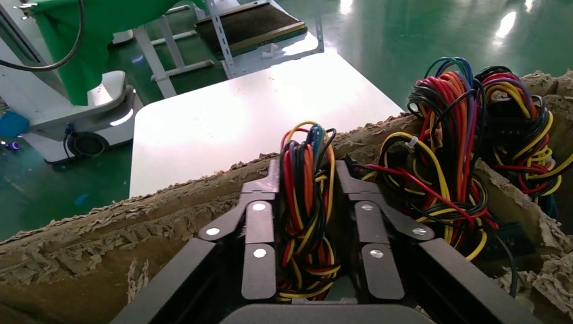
<question>Is it the surface at (x=191, y=58) or the surface at (x=442, y=194) that's closer to the camera?</question>
<answer>the surface at (x=442, y=194)</answer>
<question>Between the surface at (x=198, y=133) and the surface at (x=267, y=37), which is further from where the shot was taken?</question>
<answer>the surface at (x=267, y=37)</answer>
<question>Along the viewing direction, how far away is the surface at (x=39, y=23)?</question>
<answer>1.023 metres</answer>
<question>What is the Euclidean distance between the surface at (x=78, y=198) and the surface at (x=442, y=194)?</question>
<answer>1.839 metres</answer>
<question>Which is farther out, the surface at (x=172, y=214) or the surface at (x=78, y=198)?</question>
<answer>the surface at (x=78, y=198)</answer>
